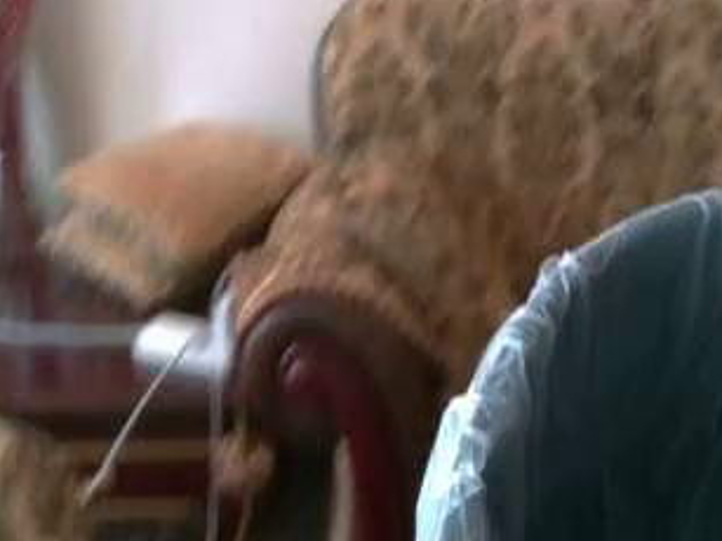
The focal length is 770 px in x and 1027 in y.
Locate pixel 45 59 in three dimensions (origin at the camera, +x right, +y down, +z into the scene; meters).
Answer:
(-0.817, -0.405, 2.055)

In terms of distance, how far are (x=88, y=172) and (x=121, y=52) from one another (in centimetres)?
44.2

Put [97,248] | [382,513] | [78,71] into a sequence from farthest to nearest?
[78,71]
[97,248]
[382,513]

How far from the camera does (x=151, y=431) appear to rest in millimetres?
1382

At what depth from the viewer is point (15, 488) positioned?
82.2 cm

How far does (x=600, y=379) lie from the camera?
0.254 metres

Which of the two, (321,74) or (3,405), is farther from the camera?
(321,74)

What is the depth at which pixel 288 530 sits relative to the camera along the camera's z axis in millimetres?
1381

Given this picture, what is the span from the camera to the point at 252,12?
79.21 inches

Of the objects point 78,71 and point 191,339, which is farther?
point 78,71

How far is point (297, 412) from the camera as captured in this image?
1262 millimetres

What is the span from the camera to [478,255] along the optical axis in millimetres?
1484

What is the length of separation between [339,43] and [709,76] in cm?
83.4

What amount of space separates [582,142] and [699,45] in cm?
31.1

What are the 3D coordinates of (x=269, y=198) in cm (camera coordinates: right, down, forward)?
(-19.9, -11.4, 169.6)

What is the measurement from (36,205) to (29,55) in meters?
0.308

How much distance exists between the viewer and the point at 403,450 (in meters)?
1.279

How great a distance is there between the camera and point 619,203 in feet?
5.670

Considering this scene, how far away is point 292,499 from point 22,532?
0.608 metres

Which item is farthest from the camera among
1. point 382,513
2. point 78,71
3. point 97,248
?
point 78,71

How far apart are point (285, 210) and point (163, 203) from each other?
9.89 inches

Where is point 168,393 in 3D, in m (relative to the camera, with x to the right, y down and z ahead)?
(-0.346, 0.168, 1.379)

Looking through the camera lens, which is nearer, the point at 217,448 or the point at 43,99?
the point at 217,448
